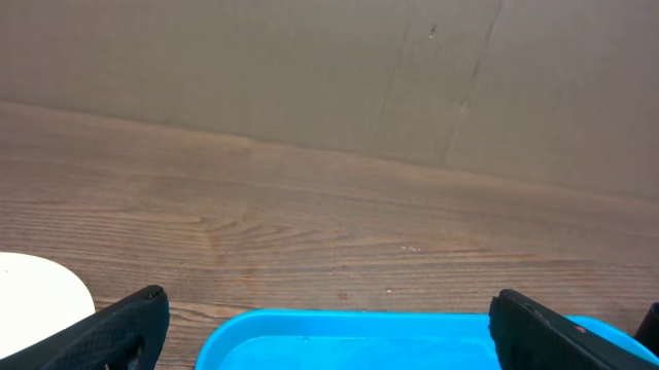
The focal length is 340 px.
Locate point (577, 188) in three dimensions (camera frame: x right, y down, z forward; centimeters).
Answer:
(53.7, 0.5, 72.1)

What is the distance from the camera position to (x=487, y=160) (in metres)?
0.681

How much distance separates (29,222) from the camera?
33.0 centimetres

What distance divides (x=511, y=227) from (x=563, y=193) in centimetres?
26.0

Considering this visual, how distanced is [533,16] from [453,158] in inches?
10.81

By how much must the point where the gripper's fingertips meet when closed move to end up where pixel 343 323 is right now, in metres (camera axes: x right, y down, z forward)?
(0.012, 0.082, 0.187)

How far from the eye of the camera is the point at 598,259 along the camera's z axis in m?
0.480

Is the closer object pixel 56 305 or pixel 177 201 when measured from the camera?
pixel 56 305

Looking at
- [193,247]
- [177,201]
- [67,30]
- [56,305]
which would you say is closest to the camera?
[56,305]

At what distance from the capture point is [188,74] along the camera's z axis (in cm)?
55.9

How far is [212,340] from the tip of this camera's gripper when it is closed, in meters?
0.181

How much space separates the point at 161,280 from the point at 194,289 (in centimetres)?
3.1

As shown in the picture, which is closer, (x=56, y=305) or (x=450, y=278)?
(x=56, y=305)

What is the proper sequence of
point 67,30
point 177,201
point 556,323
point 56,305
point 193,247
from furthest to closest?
point 67,30
point 177,201
point 193,247
point 56,305
point 556,323

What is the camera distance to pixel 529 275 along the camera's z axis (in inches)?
16.35

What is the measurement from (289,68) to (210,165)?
0.701 ft

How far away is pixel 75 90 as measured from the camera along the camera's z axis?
55.9 centimetres

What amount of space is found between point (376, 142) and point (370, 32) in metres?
0.195

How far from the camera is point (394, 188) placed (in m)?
0.552

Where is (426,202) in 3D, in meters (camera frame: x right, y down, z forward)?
(0.152, 0.026, 0.530)

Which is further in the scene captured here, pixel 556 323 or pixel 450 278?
pixel 450 278

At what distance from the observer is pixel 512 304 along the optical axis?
0.284 ft

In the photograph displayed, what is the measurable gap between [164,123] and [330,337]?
1.621ft

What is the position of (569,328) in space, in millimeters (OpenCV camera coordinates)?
(51, 30, 70)

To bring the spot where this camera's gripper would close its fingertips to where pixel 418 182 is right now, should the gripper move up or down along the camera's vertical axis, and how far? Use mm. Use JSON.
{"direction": "up", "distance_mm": 41}

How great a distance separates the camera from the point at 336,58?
0.565m

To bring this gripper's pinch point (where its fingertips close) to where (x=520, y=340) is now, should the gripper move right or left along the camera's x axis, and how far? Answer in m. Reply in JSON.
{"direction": "right", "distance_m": 0.048}
